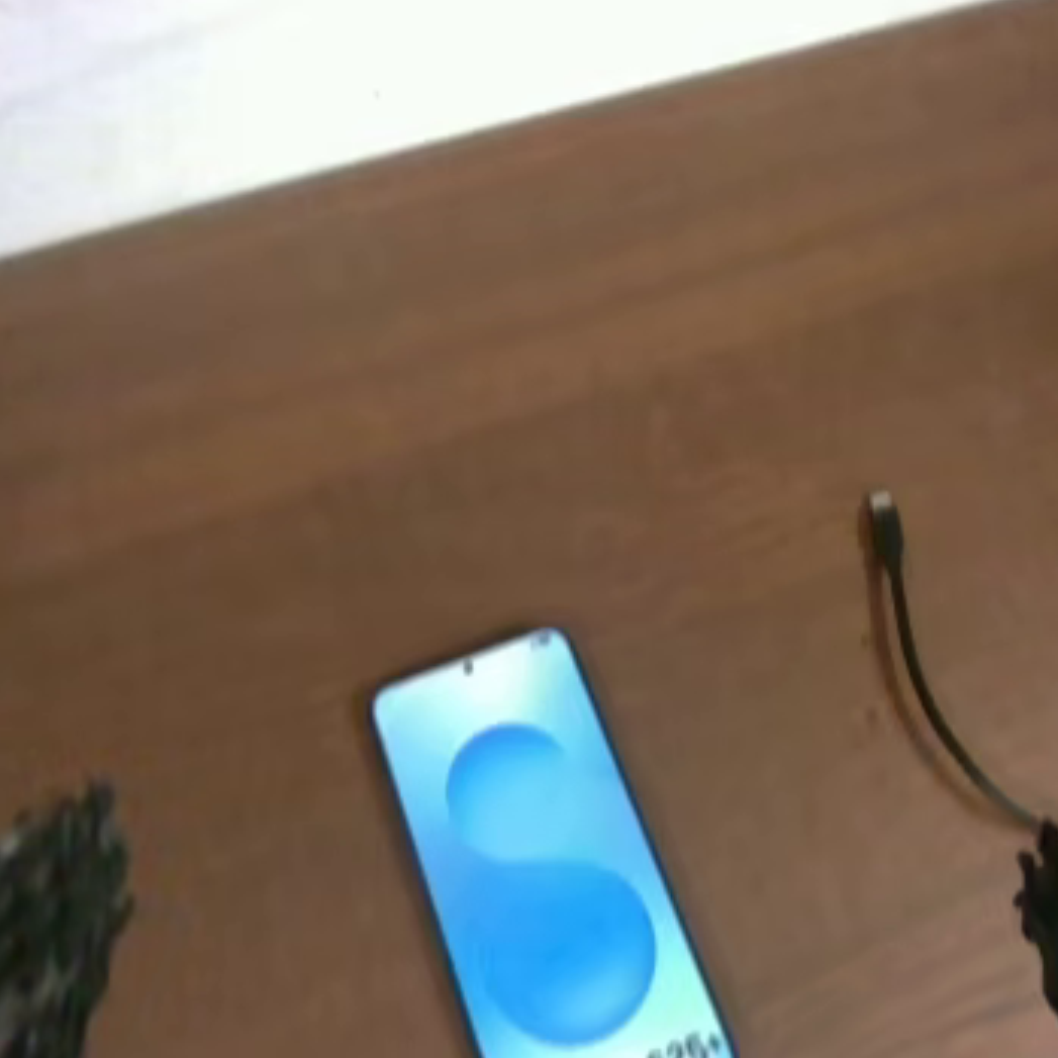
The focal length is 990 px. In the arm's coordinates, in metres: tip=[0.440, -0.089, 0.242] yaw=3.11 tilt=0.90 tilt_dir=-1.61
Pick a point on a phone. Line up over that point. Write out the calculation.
Phone: at (571, 953)
Spot straight below the gripper: (577, 951)
Error right in the image ≈ -0.002 m
Error up in the image ≈ 0.000 m
Image right, in the arm's axes = (cos(yaw), sin(yaw)) = (cos(3.11), sin(3.11)) = (-1.000, 0.032)
Image up, in the arm's axes = (-sin(yaw), cos(yaw)) = (-0.032, -1.000)
Move = error right * image right + error up * image up = -0.002 * (-1.000, 0.032) + 0.000 * (-0.032, -1.000) = (0.002, 0.000) m
New position = tip + move = (0.440, -0.089) + (0.002, 0.000) = (0.442, -0.089) m
Length of the move = sqrt(0.002^2 + 0.000^2) = 0.002 m
Lined up already (within 0.02 m)? 0.002 < 0.02, so yes
